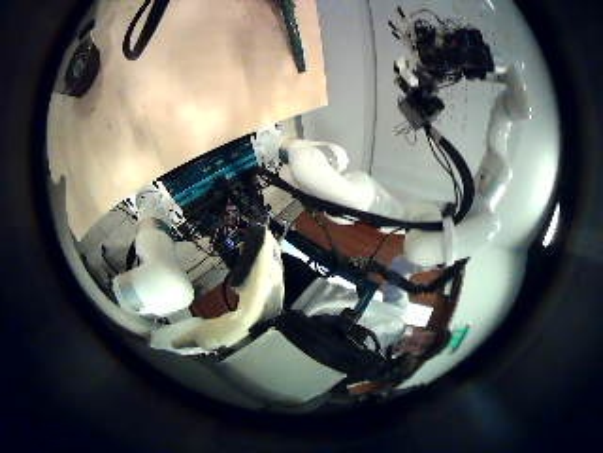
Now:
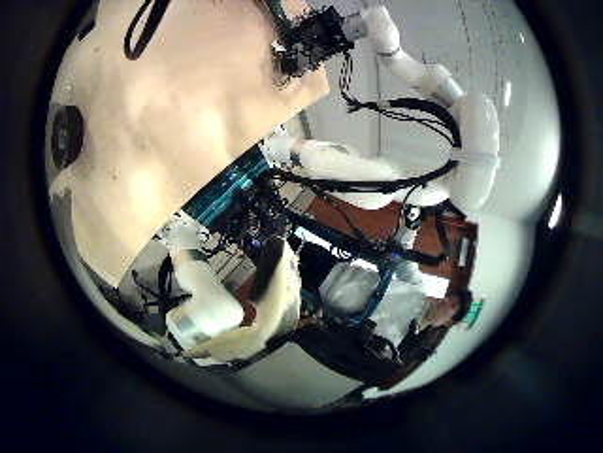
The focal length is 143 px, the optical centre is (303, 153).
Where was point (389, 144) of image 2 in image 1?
[380, 165]
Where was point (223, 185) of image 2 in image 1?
[206, 169]
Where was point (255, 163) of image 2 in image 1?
[243, 156]
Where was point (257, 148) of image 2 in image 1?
[248, 140]
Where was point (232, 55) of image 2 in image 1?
[242, 48]
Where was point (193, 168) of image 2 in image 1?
[181, 140]
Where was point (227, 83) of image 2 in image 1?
[232, 71]
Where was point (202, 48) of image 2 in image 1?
[218, 35]
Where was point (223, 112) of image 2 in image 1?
[222, 95]
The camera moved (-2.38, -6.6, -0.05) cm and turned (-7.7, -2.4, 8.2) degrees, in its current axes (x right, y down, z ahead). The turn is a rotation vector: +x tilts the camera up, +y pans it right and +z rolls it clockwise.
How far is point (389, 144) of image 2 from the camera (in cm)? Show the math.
Same point in image 1: (380, 165)
Lens distortion: too large to triangulate
Depth ≈ 112.8 cm
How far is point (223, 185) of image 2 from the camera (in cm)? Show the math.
Same point in image 1: (206, 169)
Lens distortion: too large to triangulate
Depth ≈ 41.8 cm
